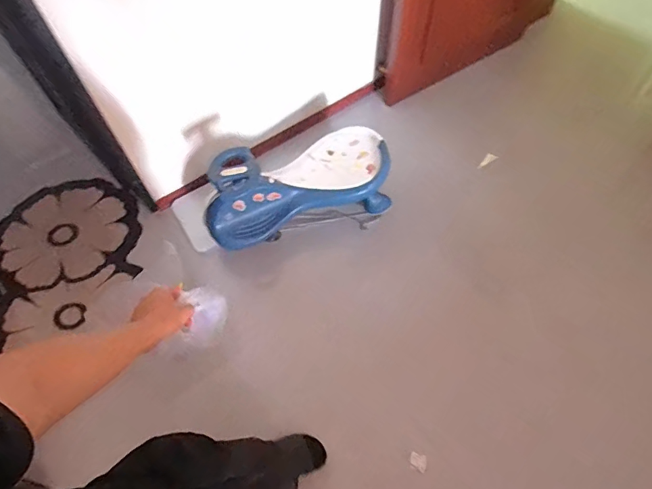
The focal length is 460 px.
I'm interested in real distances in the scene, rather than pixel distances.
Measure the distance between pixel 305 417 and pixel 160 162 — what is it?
1.40 meters

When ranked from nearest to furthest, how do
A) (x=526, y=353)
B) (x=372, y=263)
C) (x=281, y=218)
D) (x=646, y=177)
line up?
(x=281, y=218), (x=646, y=177), (x=526, y=353), (x=372, y=263)

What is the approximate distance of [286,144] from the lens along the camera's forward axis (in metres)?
1.90

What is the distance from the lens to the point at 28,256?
1.64 metres

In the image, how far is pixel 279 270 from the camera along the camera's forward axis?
6.664 ft

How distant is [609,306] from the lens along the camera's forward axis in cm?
202.1

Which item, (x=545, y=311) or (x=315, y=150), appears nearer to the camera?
(x=315, y=150)

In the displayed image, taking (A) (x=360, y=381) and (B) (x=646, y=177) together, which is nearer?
(B) (x=646, y=177)

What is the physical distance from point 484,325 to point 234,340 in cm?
123.3

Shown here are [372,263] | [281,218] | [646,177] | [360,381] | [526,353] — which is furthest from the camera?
[372,263]

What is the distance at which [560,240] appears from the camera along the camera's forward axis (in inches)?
86.77

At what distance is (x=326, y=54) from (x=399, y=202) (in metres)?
0.96

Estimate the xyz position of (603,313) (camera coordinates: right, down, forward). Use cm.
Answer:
(117.3, 29.2, 203.3)

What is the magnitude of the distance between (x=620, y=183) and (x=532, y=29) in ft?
2.54

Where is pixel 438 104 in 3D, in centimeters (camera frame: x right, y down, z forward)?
(52.5, -66.2, 221.5)

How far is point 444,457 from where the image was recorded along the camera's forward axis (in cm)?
208.0

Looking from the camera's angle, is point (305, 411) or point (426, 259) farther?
point (426, 259)

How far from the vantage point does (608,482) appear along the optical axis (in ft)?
5.78

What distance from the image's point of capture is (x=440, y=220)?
252.4 cm

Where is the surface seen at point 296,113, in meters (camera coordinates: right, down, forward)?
(-0.123, -0.529, 1.867)

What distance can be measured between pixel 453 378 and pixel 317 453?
1.19m

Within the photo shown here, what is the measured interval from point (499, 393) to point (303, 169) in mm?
1389

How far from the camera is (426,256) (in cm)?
256.3
